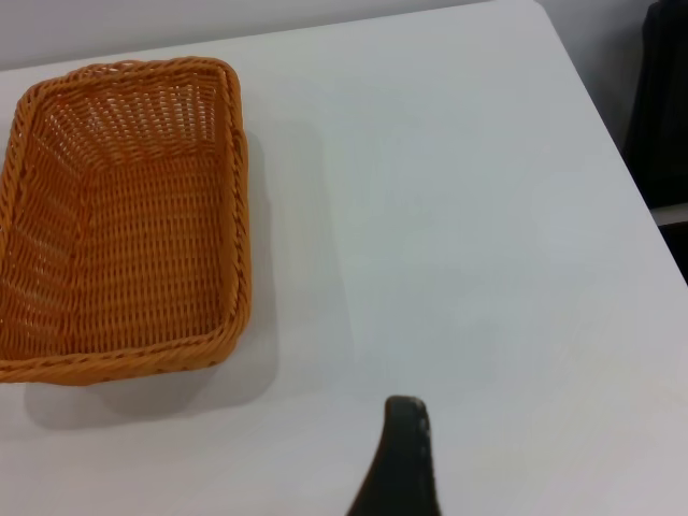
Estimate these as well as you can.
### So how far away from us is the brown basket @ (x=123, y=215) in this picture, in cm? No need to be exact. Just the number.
59

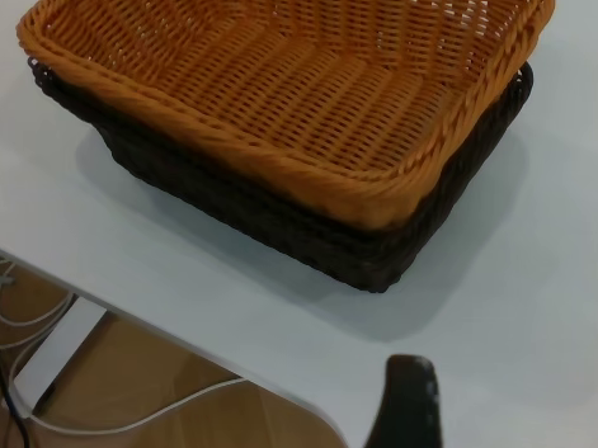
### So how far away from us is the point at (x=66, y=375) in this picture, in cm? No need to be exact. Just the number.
139

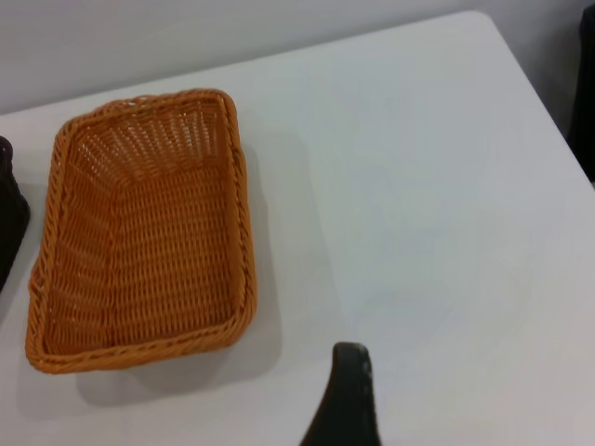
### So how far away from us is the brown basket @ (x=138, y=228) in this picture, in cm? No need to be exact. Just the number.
62

